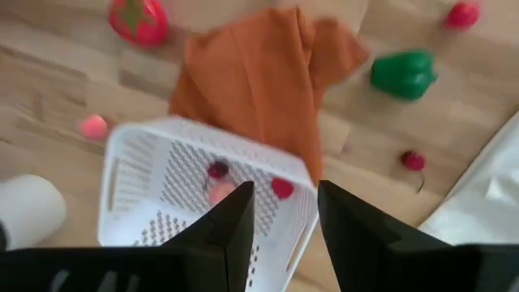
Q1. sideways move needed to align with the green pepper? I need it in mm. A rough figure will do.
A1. 113 mm right

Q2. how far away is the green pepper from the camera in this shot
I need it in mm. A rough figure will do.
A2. approx. 234 mm

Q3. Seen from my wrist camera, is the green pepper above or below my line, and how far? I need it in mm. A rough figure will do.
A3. 34 mm up

